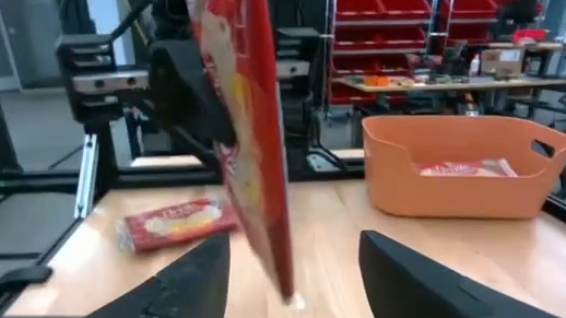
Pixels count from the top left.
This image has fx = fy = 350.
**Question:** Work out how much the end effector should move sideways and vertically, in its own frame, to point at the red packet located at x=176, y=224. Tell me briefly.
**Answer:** Shift 128mm left and 170mm down.

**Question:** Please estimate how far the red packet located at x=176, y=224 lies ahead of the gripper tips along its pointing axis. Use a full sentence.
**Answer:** Moving straight along its axis, the tool tip reaches the level of the red packet located at x=176, y=224 after 345mm.

